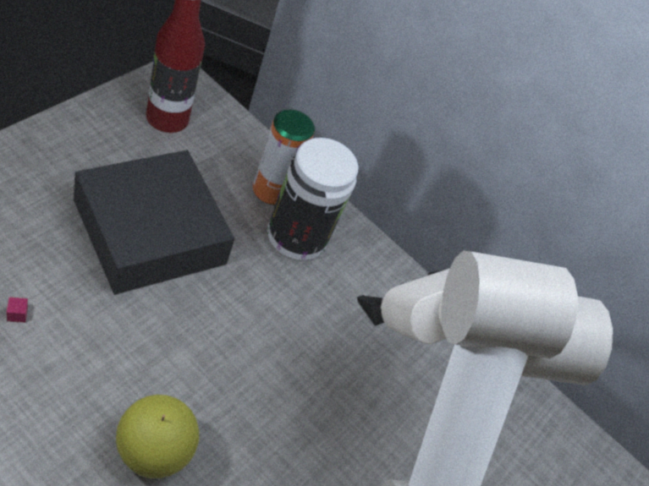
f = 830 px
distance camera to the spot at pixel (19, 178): 1019 mm
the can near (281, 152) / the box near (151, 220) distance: 180 mm
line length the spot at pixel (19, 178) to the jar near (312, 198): 368 mm
